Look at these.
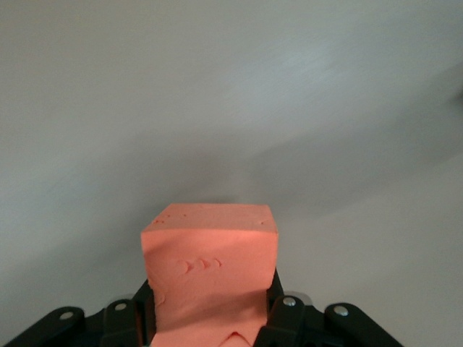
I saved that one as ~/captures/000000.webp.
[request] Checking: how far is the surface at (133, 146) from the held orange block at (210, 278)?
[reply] ~6.7 in.
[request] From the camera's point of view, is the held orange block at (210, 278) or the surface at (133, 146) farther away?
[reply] The surface at (133, 146).
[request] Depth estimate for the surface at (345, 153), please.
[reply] ~10.2 in.
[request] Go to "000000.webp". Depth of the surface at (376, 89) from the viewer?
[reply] ~9.8 in.
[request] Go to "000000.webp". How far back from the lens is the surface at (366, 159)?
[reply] ~10.3 in.
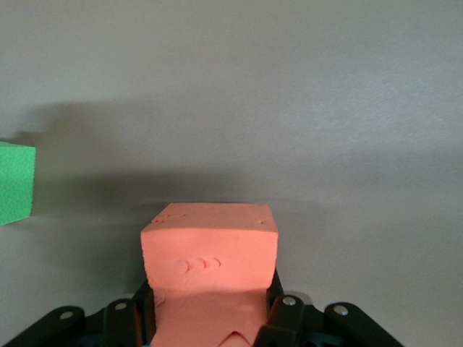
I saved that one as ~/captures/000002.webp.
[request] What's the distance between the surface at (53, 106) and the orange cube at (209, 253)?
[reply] ~7.5 in.
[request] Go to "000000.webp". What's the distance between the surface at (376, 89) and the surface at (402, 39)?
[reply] ~1.8 in.
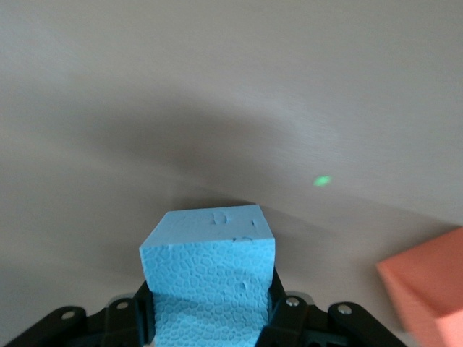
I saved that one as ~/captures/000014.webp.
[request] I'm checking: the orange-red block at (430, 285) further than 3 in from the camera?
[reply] Yes.
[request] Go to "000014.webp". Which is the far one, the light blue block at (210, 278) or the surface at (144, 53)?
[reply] The surface at (144, 53).
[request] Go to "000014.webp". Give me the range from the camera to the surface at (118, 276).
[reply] ~7.6 in.
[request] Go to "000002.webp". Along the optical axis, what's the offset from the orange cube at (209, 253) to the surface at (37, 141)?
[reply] ~4.2 in.
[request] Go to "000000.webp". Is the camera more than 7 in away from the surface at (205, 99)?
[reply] Yes.
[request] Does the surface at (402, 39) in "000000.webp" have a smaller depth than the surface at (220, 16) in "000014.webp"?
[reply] No.
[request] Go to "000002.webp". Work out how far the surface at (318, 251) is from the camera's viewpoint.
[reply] ~8.6 in.
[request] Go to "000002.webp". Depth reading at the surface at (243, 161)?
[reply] ~8.5 in.
